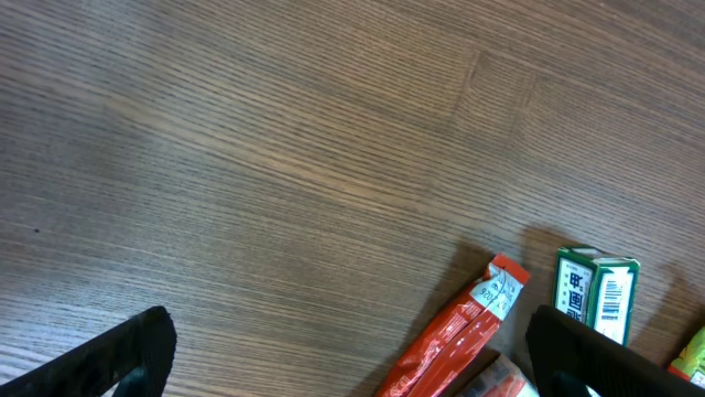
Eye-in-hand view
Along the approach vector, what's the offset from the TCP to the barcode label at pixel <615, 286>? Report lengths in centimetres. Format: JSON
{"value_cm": 7.7}
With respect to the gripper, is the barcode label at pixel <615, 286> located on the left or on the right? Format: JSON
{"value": "right"}
